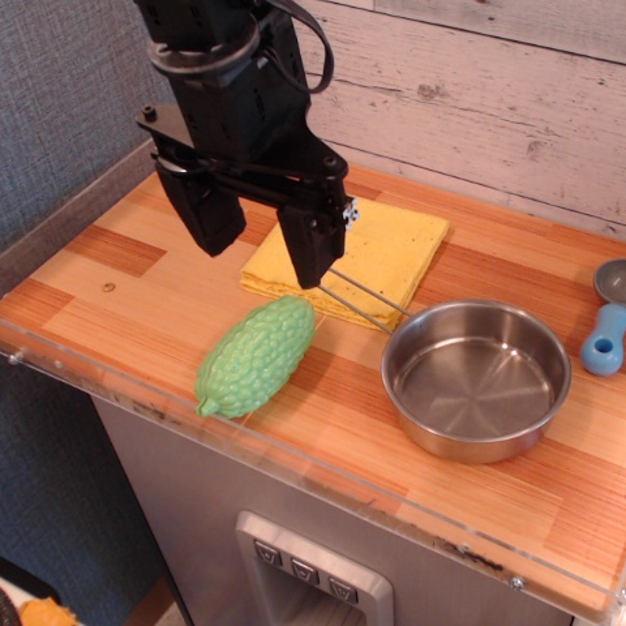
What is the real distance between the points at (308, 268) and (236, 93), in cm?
7.9
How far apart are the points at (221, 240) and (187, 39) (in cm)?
11.7
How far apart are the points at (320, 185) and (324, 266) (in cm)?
4.9
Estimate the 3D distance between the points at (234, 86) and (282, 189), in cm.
5.1
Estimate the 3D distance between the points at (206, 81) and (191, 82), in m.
0.006
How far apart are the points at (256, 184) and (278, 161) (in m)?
0.025
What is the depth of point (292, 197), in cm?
31.9
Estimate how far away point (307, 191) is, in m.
0.310
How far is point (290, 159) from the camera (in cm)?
30.6
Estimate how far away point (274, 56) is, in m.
0.300
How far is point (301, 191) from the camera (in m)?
0.310
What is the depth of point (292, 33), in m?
0.305
